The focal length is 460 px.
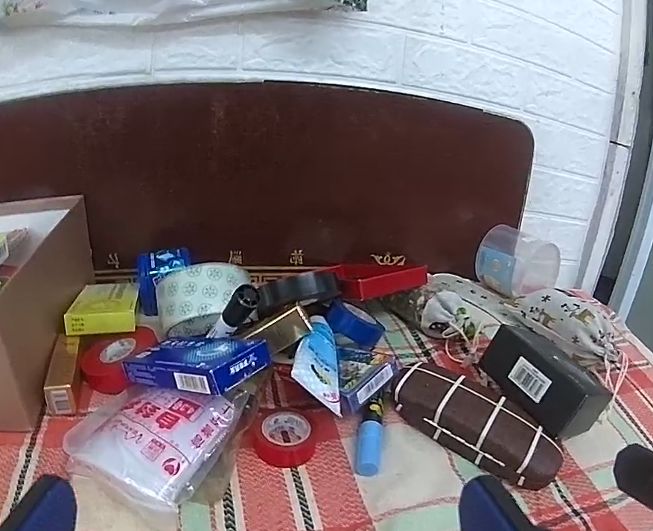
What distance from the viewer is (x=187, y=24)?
0.44 m

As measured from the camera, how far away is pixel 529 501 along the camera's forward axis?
0.27 m

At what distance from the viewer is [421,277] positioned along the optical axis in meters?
0.45

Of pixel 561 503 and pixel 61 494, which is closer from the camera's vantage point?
pixel 61 494

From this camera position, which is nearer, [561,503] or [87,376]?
[561,503]

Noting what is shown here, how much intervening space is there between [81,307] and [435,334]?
1.080ft

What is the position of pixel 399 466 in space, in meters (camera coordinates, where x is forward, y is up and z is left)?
(0.293, -0.136, -0.053)

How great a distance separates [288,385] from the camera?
364mm

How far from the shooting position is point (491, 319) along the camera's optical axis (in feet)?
1.62

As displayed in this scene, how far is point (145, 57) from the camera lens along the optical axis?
17.28 inches

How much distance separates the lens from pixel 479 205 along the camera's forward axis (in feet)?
1.85

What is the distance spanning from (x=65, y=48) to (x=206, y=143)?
201 millimetres

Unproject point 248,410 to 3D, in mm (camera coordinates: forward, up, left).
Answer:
(324, -107, 57)

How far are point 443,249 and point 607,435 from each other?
30.5 centimetres

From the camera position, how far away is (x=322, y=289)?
0.38 metres

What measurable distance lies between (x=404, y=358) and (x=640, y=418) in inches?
10.41

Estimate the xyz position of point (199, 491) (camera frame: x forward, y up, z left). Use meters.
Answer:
(0.247, -0.136, 0.076)

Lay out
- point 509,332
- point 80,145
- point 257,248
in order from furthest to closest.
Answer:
point 257,248
point 80,145
point 509,332

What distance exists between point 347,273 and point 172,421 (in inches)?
12.02

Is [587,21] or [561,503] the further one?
[587,21]

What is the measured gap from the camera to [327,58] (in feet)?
1.61

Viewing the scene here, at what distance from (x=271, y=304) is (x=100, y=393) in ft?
0.52

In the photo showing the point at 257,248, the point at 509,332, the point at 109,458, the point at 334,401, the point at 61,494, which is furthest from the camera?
the point at 257,248
